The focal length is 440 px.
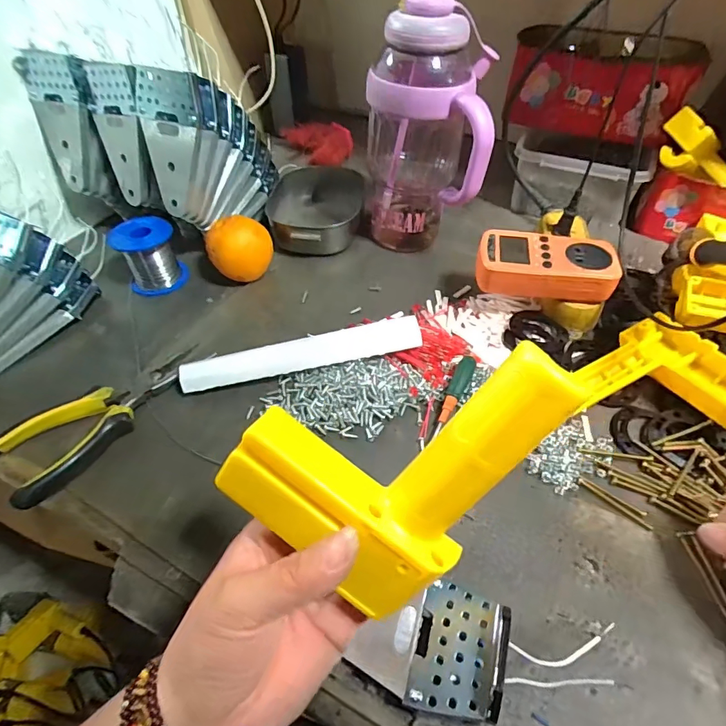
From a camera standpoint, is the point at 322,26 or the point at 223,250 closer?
the point at 223,250

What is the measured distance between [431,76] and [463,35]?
1.65 inches

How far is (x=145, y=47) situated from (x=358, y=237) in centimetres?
38.6

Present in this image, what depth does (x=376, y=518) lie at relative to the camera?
194mm

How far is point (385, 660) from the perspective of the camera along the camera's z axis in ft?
0.851

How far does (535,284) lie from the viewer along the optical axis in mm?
416

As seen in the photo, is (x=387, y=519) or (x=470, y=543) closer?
(x=387, y=519)

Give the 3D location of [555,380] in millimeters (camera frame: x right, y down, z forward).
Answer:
(71, 6, 161)

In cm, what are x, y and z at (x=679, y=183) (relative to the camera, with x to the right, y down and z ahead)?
(37.6, -21.3, 52.1)

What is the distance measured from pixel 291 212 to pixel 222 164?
0.413 feet

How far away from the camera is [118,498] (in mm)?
338

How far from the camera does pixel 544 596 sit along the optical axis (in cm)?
28.9

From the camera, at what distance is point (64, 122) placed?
513 mm

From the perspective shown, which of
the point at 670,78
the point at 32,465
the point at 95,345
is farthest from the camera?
the point at 670,78

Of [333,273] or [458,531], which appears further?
[333,273]

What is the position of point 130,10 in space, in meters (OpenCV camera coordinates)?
(-0.302, -0.458, 0.570)

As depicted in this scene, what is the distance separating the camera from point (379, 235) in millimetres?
563

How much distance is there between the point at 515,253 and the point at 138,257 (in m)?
0.409

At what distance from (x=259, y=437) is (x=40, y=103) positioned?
58.5 cm

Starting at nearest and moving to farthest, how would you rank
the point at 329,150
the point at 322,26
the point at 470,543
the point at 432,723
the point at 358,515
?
the point at 358,515 < the point at 432,723 < the point at 470,543 < the point at 329,150 < the point at 322,26

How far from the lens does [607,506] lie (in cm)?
33.4

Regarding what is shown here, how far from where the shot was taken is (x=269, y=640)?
0.189 meters

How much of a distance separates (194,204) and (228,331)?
0.494 feet
